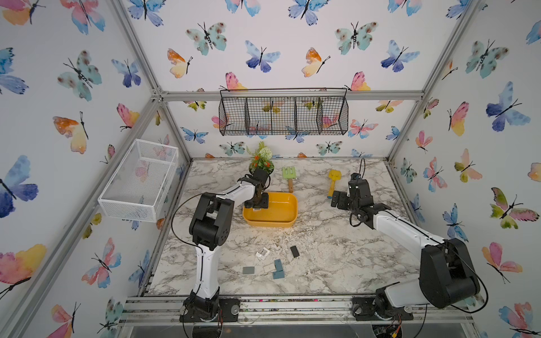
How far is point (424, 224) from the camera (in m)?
1.003
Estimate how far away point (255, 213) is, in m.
1.011
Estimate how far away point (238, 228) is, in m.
0.963
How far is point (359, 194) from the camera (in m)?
0.699
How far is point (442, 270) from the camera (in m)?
0.434
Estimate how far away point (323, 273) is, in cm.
84.0
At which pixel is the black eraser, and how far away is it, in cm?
(293, 248), 89.7 cm
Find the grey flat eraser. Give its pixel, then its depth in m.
(246, 270), 0.848 m
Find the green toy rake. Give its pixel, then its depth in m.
(289, 173), 1.171 m
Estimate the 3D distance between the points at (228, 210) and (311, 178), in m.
0.672
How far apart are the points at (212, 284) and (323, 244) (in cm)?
47.9
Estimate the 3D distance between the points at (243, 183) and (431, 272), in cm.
55.9
